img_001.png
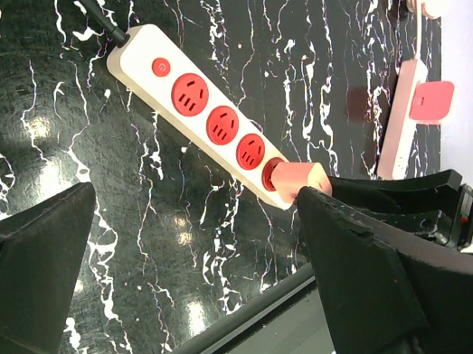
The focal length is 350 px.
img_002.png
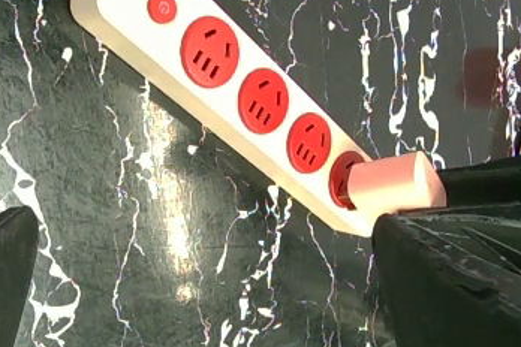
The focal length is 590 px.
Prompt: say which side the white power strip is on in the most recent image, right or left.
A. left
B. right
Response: A

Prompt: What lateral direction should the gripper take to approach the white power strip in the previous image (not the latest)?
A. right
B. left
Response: B

